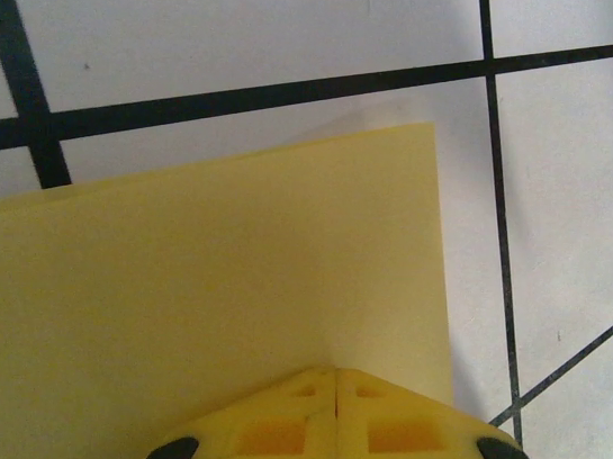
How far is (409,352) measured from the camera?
106 mm

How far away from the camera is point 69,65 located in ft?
0.21

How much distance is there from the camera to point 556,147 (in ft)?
0.42

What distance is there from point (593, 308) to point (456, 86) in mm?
102

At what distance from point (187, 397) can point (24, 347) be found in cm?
2.6

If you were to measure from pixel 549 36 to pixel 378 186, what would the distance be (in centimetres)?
7.5

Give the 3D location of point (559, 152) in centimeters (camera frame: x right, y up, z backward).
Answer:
(7.7, 2.3, -13.0)

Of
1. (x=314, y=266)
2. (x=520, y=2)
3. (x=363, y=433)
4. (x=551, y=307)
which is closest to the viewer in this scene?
(x=363, y=433)

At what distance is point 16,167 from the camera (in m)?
0.06

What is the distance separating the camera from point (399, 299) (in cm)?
10.2

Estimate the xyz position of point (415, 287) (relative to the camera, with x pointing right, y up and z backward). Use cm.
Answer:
(2.6, -1.4, -10.4)

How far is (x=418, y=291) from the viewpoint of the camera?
0.344ft

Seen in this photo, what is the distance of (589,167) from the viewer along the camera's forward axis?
141 millimetres

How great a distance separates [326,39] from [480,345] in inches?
3.51

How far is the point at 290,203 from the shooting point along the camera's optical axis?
0.08 meters

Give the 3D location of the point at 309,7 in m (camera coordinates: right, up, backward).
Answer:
(0.001, 0.042, -0.083)

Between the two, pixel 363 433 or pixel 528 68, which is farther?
pixel 528 68

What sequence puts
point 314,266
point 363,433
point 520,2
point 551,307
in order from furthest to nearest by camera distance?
point 551,307
point 520,2
point 314,266
point 363,433

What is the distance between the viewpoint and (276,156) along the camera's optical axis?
81 millimetres

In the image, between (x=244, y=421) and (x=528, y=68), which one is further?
(x=528, y=68)

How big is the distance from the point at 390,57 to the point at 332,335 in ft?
0.20

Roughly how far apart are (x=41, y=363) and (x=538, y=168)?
0.13 m

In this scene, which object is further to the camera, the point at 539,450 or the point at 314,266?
the point at 539,450
